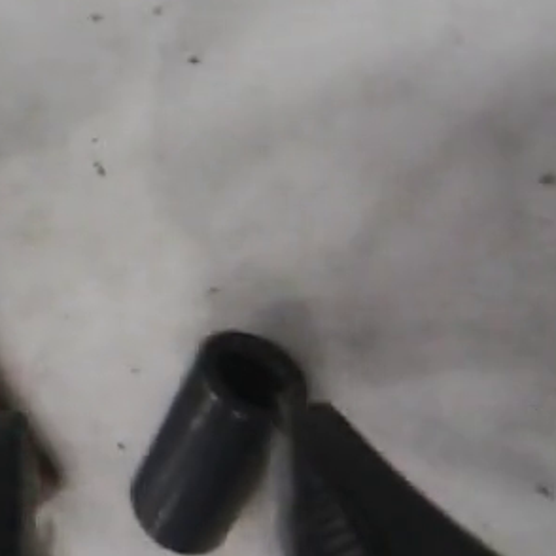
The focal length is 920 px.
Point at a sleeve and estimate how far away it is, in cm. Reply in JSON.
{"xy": [210, 437], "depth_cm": 13.7}
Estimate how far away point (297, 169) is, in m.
0.13
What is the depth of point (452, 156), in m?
0.12
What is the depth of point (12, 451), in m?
0.10
